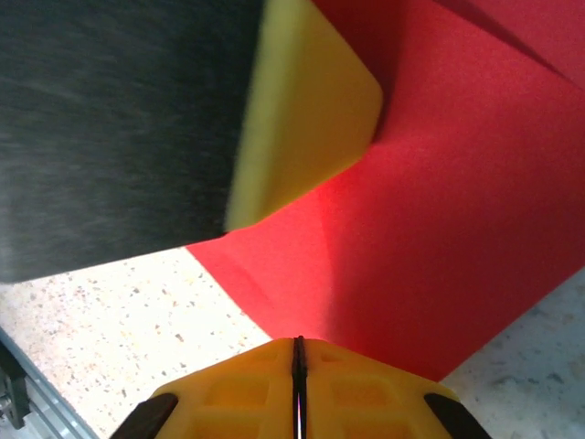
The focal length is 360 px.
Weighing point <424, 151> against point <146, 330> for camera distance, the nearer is point <424, 151>.
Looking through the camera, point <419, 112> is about 73 mm away.
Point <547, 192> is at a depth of 64 mm.
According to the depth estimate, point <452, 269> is 77 mm from the camera.
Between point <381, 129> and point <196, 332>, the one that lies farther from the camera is point <196, 332>.
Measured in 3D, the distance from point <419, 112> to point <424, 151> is 8 mm.
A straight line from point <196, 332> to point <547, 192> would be 120 mm long.
